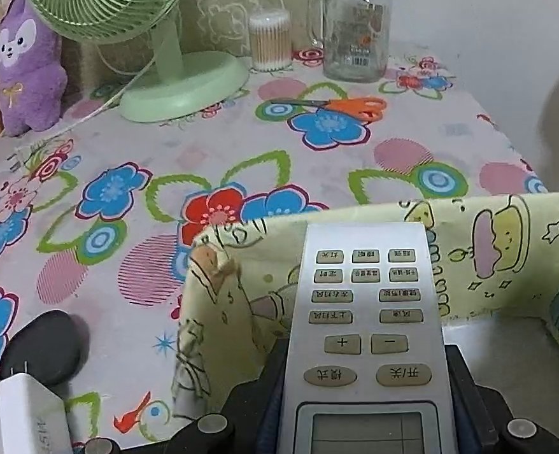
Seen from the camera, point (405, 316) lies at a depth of 104 millimetres.
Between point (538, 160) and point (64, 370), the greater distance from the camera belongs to point (538, 160).
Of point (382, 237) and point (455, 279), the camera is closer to point (382, 237).
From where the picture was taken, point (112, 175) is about 371 millimetres away.
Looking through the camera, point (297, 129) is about 381 millimetres away.
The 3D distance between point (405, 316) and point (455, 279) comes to 77 millimetres.
